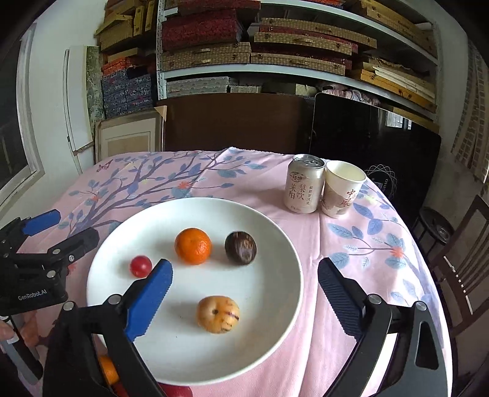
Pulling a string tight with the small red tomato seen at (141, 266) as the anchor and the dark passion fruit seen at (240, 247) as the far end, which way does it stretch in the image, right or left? right
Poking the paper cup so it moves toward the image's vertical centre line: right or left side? right
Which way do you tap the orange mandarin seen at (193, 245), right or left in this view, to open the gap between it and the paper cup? left
